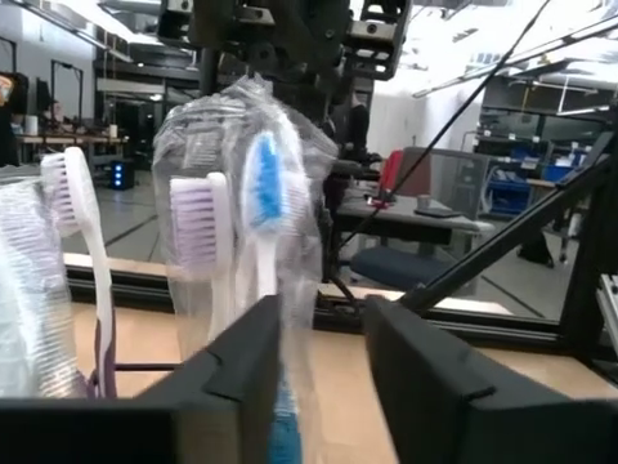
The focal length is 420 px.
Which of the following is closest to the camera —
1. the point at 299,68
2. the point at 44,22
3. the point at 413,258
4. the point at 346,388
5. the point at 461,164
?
the point at 299,68

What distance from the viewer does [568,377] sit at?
1.500ft

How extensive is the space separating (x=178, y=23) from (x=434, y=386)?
324mm

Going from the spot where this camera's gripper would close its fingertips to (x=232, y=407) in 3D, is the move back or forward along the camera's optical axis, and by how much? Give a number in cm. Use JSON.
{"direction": "back", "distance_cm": 5.5}

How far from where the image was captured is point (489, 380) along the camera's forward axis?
64 mm

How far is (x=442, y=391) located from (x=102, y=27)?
226.41 inches

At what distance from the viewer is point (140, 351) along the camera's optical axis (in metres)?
0.376

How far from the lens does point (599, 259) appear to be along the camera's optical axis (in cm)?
49.3

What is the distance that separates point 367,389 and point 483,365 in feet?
1.072

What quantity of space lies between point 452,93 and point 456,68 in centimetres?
27.2

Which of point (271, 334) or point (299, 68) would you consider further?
point (299, 68)

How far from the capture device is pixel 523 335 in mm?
509

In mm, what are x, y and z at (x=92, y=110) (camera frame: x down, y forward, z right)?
(-1467, 4830, -2617)

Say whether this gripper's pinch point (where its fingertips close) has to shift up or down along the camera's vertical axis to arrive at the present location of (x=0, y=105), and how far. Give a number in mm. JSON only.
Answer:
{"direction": "up", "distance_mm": 1151}

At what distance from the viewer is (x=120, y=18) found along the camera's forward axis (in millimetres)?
4722

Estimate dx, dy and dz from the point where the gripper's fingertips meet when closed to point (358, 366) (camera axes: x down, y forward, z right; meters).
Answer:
(0.112, 0.302, 0.046)

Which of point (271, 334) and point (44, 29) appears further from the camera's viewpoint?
point (44, 29)

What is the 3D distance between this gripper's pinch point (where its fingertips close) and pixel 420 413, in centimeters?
4.1

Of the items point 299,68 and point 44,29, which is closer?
point 299,68

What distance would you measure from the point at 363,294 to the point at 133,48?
5335mm

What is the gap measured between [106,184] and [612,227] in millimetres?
5579

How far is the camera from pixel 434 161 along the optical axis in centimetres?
238.8

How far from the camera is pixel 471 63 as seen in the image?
4.625 metres

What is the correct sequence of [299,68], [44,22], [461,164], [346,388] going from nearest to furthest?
[299,68], [346,388], [461,164], [44,22]

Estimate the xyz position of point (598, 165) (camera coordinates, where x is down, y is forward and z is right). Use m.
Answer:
(-0.072, 0.474, 0.315)

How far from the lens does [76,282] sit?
0.470 m

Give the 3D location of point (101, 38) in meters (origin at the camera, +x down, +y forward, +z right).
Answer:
(-2.280, 4.718, -2.447)
